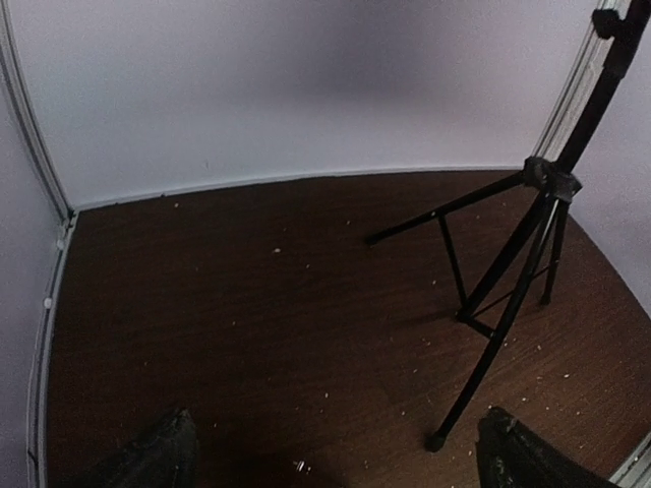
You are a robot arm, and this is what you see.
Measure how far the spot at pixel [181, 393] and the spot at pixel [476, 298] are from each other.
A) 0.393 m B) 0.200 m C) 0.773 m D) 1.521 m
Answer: A
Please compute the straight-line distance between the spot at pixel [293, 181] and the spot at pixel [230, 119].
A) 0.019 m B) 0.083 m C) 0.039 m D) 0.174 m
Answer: D
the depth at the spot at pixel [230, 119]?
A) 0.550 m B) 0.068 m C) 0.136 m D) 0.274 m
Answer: A
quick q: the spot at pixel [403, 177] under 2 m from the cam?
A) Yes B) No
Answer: A
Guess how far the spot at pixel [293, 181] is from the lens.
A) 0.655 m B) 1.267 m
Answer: A
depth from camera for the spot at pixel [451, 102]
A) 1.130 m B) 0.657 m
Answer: B
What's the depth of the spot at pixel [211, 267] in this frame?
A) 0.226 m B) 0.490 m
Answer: B
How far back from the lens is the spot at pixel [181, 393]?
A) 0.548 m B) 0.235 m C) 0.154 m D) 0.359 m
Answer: D
